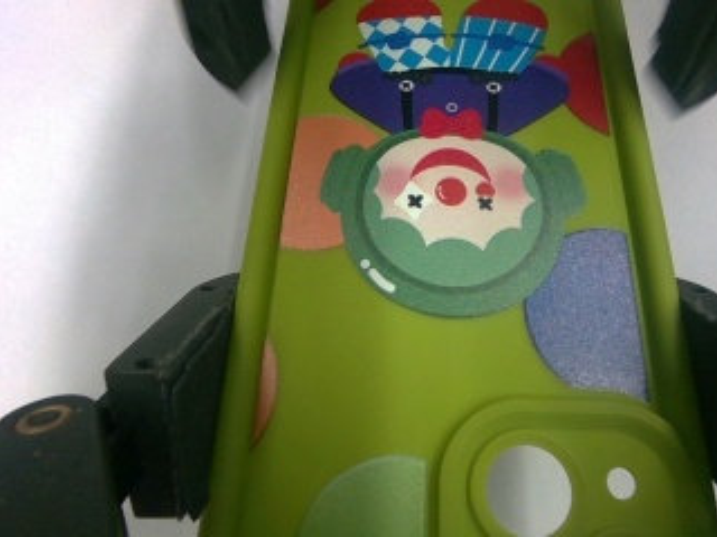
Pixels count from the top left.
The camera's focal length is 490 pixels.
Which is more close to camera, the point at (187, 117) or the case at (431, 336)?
case at (431, 336)
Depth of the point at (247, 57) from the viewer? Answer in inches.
4
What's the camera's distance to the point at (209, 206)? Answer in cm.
16
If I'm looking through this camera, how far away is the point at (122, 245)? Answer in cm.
16
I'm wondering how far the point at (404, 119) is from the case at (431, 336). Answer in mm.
40
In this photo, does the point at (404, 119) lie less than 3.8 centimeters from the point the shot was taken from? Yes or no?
no
